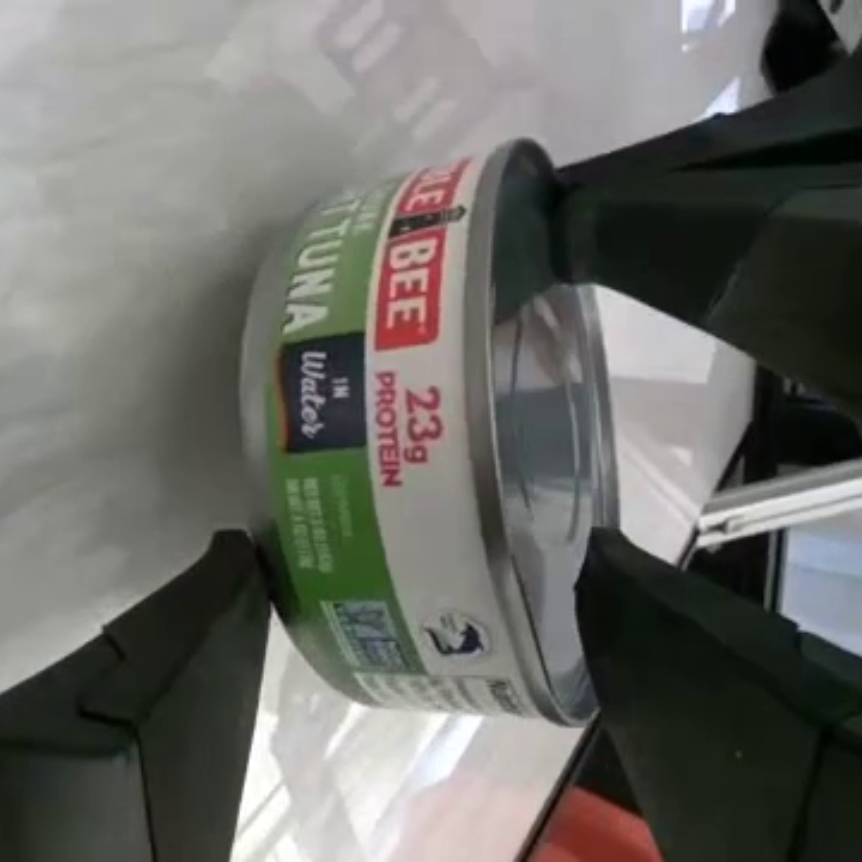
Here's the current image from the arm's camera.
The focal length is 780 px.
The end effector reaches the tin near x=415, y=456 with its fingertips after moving 0 centimeters left, 2 centimeters up and 1 centimeter back.
